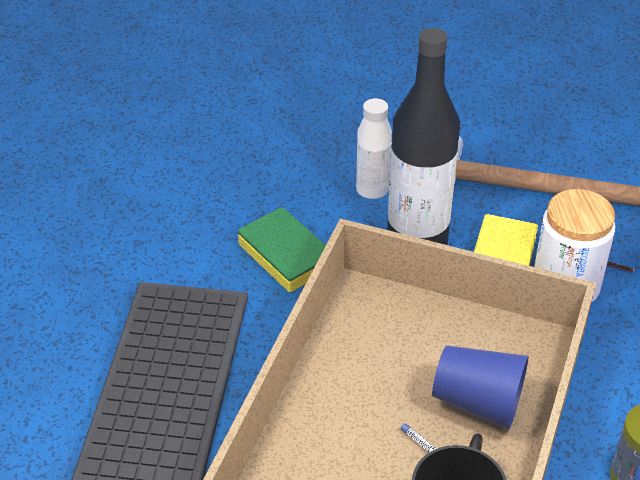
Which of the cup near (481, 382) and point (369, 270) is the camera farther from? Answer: point (369, 270)
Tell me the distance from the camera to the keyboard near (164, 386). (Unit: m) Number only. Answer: 1.25
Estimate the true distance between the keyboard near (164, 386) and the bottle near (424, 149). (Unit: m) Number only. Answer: 0.39
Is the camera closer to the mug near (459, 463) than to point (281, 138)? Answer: yes
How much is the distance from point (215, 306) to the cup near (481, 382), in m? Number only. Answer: 0.33
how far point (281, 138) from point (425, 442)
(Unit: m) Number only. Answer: 0.54
